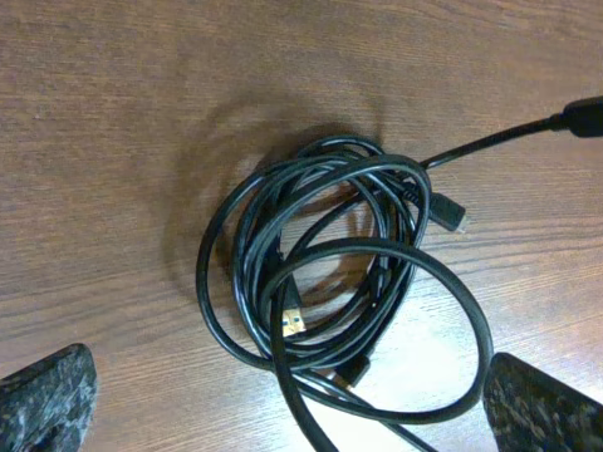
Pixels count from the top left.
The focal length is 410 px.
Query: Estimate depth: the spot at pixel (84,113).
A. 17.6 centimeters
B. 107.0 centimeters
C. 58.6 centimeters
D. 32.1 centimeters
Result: A.
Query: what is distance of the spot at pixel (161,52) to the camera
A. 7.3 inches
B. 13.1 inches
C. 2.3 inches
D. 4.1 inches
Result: A.
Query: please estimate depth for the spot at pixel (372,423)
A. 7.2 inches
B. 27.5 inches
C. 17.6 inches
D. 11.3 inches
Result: D.
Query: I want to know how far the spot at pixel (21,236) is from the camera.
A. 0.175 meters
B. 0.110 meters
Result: A.
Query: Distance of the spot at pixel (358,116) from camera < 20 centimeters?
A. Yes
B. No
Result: B.
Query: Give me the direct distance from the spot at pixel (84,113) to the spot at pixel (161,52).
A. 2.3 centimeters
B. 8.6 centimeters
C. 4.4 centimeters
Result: C.
